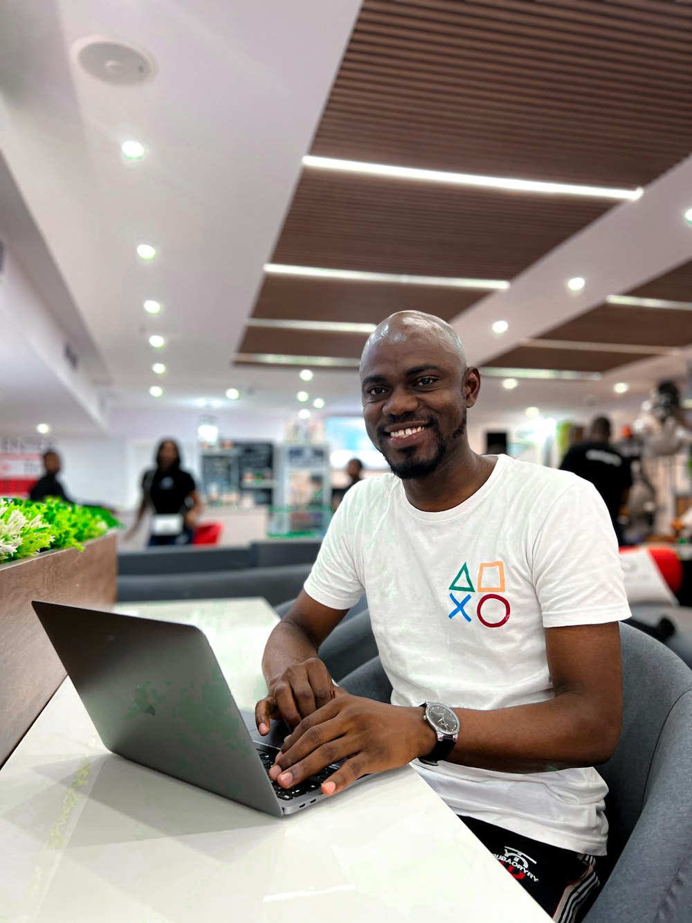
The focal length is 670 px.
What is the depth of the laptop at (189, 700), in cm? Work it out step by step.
Edges: (61, 604), (275, 816)
Physical size ≈ 35.9 cm
Size in pixels = √((275 − 61)² + (816 − 604)²) = 301 px
Distance = focal length × physical size ÷ size in pixels = 670 × 35.9 ÷ 301 = 79.9 cm
